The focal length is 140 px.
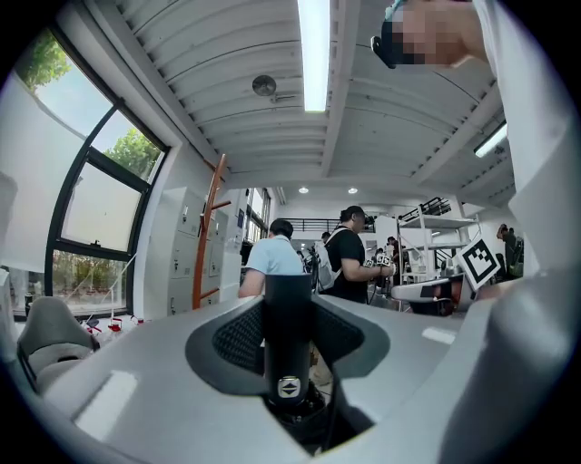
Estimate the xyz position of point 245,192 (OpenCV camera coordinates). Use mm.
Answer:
(-1218, -1070, 3686)

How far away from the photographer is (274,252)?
27.59 inches

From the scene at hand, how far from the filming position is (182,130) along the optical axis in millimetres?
1276

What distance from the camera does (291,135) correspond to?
5.654ft

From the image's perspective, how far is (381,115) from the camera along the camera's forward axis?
3.969ft

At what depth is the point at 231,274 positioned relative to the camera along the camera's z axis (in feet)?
6.711

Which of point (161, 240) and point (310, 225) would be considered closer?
point (161, 240)

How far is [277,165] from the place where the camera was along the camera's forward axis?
7.907 ft

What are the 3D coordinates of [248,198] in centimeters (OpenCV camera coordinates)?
(-128.4, -100.2, 418.1)

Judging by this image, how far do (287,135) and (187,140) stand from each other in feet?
4.637

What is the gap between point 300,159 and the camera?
7.380 feet

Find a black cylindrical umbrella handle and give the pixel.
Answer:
(289, 335)

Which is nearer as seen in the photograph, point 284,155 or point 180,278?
point 180,278

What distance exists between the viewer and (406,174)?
223.8 centimetres

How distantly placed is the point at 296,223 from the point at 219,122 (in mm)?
5135

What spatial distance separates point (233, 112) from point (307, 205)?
5133mm

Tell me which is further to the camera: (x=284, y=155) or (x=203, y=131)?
(x=284, y=155)

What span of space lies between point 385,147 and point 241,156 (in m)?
2.394
